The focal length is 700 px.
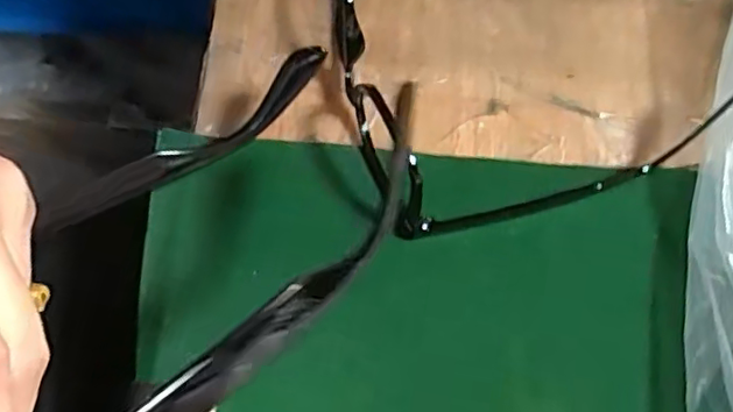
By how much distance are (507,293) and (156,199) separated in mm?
151

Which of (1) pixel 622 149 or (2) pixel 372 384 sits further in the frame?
(1) pixel 622 149

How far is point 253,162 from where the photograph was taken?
30.9 cm

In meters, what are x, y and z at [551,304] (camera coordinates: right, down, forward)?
(0.076, 0.040, 0.287)

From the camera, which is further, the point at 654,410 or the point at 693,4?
the point at 693,4

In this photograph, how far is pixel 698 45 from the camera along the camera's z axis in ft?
1.093

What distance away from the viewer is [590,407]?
0.274 metres

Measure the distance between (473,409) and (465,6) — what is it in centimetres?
18.6

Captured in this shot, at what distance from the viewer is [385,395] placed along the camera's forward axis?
0.918ft

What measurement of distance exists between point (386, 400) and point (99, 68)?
69.0 cm

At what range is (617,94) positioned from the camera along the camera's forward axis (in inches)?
12.72

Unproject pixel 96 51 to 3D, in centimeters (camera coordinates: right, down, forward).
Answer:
(-31.3, -18.0, 82.0)

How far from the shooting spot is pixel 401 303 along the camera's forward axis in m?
0.289

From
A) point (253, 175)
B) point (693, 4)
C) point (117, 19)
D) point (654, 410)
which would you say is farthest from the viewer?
point (117, 19)

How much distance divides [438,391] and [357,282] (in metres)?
0.054

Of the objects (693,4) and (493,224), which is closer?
(493,224)

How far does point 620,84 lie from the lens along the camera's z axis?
326mm

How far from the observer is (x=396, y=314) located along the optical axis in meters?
0.288

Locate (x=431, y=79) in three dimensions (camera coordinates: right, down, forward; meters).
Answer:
(0.030, -0.058, 0.321)

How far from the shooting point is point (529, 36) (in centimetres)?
32.8

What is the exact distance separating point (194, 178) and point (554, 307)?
160mm

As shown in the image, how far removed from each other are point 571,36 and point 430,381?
0.176 metres

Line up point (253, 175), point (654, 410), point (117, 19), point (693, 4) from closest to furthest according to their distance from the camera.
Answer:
point (654, 410) → point (253, 175) → point (693, 4) → point (117, 19)
